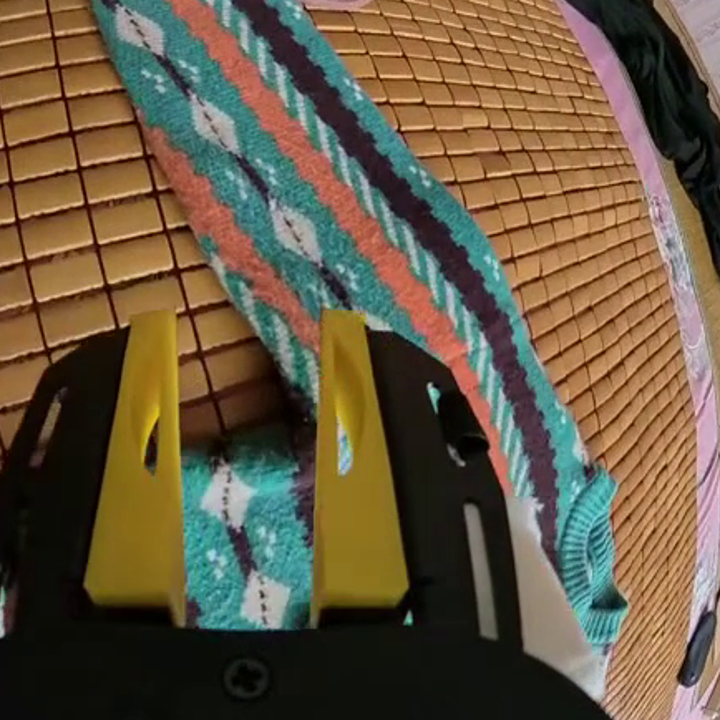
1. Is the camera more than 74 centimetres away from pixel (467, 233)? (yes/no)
No
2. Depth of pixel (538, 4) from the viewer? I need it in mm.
Approx. 492 millimetres
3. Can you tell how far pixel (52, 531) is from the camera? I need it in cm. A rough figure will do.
Approx. 6 centimetres
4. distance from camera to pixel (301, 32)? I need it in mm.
Approx. 269 millimetres
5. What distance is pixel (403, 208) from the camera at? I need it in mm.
Approx. 296 millimetres
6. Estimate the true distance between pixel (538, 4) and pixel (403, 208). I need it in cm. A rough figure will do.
Approx. 47 centimetres
